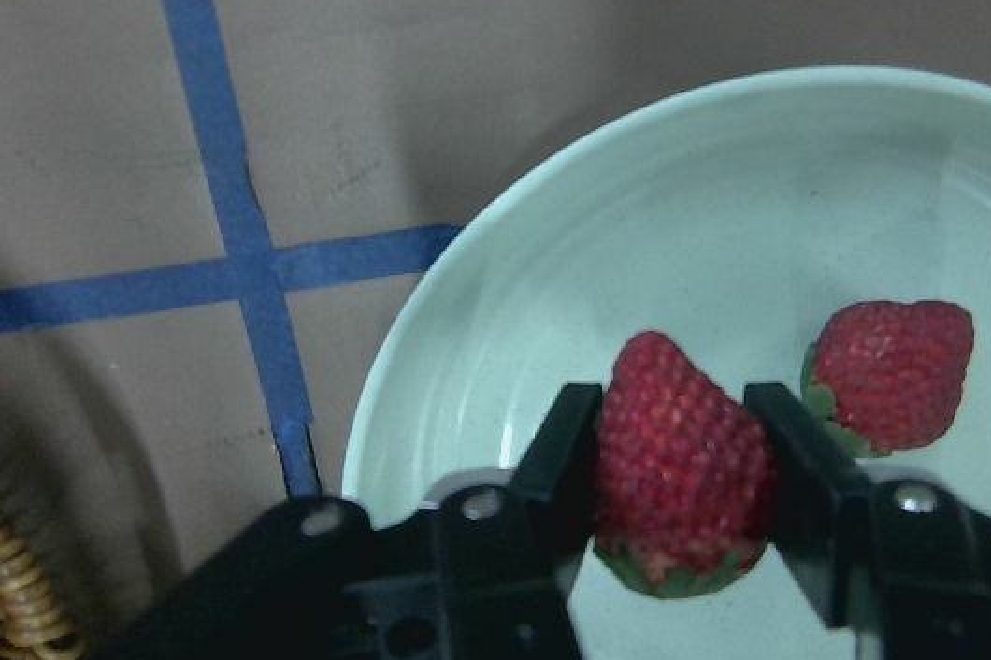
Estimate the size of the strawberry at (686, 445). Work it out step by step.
True size ≈ 3.7 cm
Edge pixels: (683, 596), (689, 360)
Size in the image = √((689 − 683)² + (596 − 360)²) = 236 px
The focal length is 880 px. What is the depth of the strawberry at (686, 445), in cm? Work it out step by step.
Distance = focal length × true size / size in the image = 880 × 3.7 / 236 = 13.8 cm
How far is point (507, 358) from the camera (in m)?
0.189
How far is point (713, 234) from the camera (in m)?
0.189
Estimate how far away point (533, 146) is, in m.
0.186
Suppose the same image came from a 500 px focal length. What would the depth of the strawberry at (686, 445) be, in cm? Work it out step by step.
Distance = focal length × true size / size in the image = 500 × 3.7 / 236 = 7.8 cm
